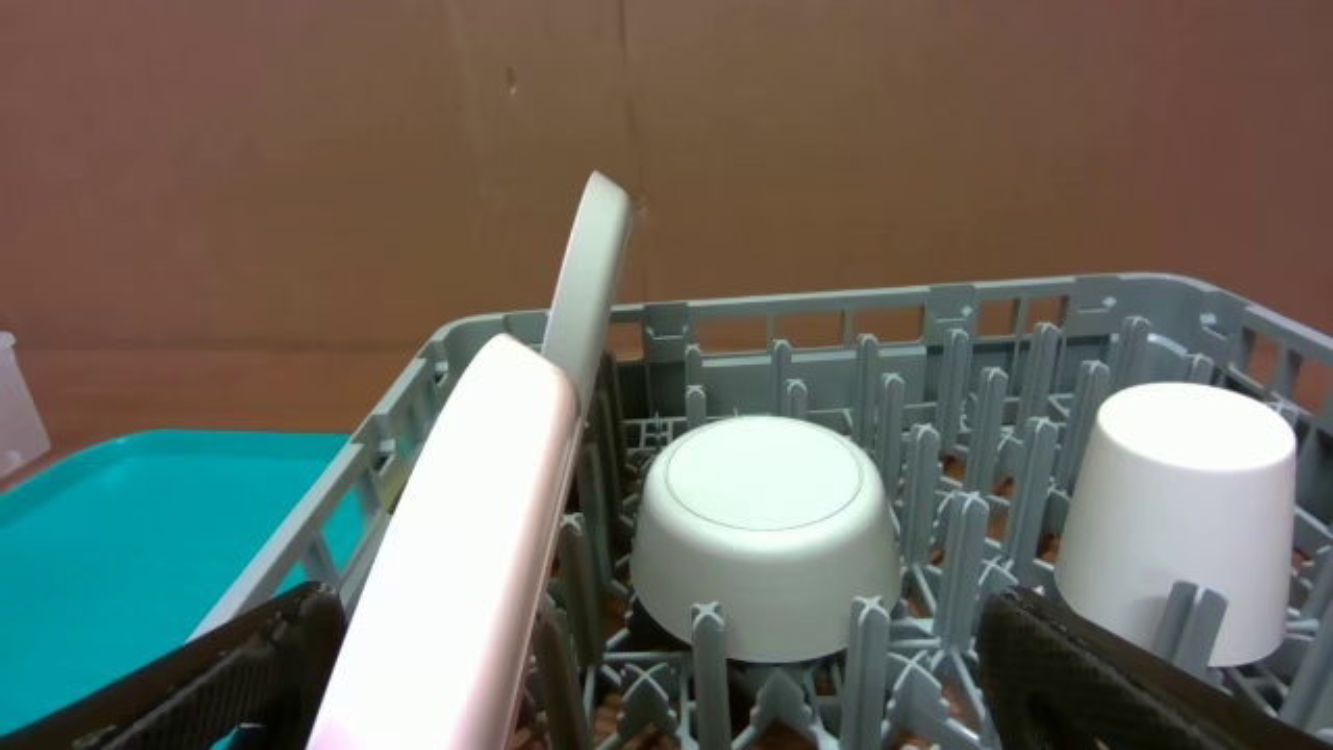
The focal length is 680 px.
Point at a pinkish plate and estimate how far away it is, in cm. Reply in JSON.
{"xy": [450, 544], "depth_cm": 10.7}
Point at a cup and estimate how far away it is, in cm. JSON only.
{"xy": [1177, 511], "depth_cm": 22.9}
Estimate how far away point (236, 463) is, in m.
0.504
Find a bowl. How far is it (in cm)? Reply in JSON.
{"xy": [761, 519], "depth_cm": 25.2}
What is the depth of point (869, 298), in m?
0.438
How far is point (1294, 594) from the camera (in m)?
0.310
